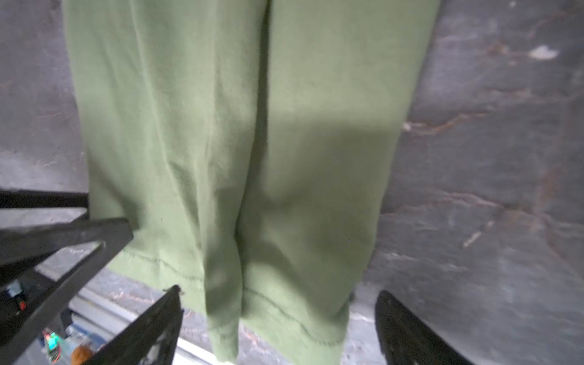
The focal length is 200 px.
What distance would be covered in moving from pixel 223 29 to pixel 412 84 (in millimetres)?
72

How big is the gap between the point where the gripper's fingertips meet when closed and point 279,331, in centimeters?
3.5

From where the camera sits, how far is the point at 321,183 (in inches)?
3.57

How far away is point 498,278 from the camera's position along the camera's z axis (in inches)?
3.22

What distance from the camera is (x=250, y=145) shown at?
0.305 ft

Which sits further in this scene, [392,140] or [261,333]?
[261,333]

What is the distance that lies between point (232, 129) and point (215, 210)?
0.123 ft

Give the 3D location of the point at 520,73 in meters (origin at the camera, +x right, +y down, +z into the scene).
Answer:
(0.077, -0.033, 0.066)

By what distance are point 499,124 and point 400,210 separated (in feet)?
0.138

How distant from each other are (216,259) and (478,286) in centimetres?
11.7

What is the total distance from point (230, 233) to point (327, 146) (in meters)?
0.063

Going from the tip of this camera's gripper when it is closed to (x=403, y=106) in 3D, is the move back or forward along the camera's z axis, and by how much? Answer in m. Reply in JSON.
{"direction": "back", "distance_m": 0.019}

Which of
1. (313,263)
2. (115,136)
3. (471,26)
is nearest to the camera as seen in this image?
(471,26)

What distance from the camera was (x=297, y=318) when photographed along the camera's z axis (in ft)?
0.345

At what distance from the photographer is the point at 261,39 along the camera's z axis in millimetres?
82

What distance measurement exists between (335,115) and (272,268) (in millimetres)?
77

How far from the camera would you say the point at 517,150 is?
7.1 centimetres

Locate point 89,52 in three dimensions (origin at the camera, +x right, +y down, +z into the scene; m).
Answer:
(-0.105, -0.067, 0.112)

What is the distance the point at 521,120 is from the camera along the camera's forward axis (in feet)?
0.225

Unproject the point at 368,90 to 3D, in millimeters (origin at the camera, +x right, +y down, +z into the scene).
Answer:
(33, -32, 76)

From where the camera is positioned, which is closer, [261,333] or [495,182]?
[495,182]

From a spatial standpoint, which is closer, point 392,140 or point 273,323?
point 392,140

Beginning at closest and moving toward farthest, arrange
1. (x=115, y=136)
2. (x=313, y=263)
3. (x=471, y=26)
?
(x=471, y=26) < (x=313, y=263) < (x=115, y=136)

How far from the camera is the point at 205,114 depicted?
0.316 ft

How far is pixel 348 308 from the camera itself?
10.1 centimetres

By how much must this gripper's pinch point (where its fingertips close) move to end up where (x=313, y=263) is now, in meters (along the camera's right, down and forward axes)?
(0.017, -0.014, 0.005)

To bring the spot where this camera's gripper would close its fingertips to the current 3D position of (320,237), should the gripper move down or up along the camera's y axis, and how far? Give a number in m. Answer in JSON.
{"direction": "up", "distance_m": 0.026}
